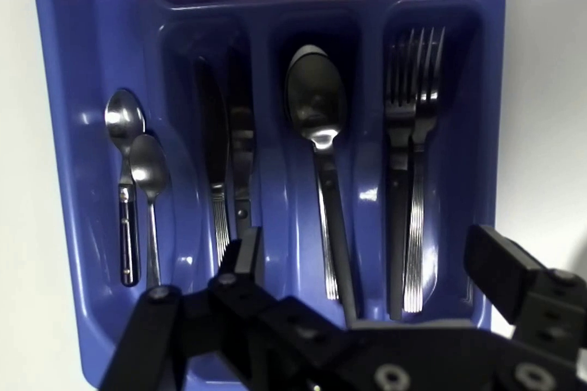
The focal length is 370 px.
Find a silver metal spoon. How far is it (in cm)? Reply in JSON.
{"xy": [125, 124], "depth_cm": 27.4}
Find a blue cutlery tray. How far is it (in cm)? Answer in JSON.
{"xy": [120, 44], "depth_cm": 27.6}
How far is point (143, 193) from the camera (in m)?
0.289
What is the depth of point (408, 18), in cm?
22.4
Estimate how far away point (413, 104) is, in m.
0.258
